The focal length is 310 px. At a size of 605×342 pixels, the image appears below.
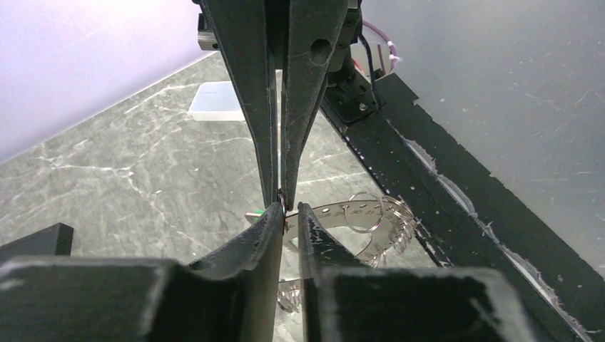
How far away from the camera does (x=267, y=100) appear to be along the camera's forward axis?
12.1 centimetres

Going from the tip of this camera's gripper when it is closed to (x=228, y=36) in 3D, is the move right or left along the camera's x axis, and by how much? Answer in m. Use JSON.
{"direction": "left", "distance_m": 0.019}

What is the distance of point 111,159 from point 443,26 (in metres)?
0.61

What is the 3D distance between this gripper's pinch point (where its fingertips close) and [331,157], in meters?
0.29

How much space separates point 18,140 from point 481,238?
852 millimetres

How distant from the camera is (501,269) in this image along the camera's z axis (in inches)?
12.39

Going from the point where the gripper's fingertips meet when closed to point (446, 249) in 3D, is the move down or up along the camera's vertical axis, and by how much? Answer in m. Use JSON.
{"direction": "down", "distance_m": 0.067}

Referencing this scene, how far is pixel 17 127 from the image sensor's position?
615 mm

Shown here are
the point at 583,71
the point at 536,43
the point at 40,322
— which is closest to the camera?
the point at 40,322

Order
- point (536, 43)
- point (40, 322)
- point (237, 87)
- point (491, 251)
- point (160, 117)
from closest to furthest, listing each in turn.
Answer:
point (40, 322), point (237, 87), point (491, 251), point (536, 43), point (160, 117)

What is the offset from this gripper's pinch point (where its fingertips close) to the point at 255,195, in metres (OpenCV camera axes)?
(-0.058, 0.014, 0.280)

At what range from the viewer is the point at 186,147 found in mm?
506

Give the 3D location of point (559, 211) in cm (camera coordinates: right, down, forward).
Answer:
(27.9, 4.2, 32.9)

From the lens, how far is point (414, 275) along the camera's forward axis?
0.110ft

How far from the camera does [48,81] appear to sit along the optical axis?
57.9cm

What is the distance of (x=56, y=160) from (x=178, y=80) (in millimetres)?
269

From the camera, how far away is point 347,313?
3.1 cm

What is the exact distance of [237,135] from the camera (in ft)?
1.62

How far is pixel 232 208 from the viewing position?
1.400ft

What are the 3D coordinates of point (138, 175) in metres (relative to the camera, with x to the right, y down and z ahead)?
(-0.267, 0.004, 0.499)

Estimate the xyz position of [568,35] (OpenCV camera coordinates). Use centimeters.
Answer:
(38.8, -19.9, 44.3)

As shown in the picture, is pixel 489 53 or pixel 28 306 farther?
pixel 489 53

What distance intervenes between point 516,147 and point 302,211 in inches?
14.32

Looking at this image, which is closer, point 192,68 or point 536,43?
point 536,43

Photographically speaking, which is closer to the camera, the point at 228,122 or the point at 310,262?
the point at 310,262

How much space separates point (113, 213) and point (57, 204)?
123 millimetres

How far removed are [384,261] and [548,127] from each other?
26.9 cm
